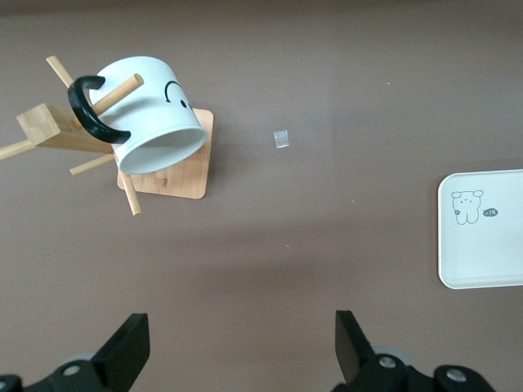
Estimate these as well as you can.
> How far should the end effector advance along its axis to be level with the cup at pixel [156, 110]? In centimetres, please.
13.7
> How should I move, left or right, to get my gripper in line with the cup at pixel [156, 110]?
left
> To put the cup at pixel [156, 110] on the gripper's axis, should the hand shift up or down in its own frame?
up
